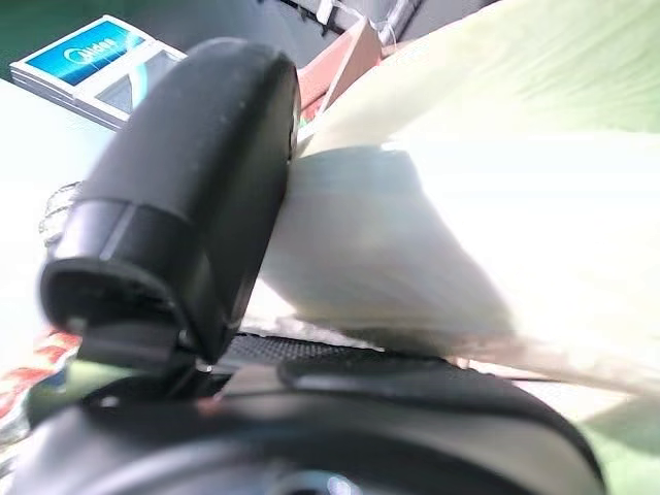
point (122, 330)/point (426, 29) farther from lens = point (426, 29)
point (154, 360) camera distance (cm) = 5.1
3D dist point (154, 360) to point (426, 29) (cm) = 185.3
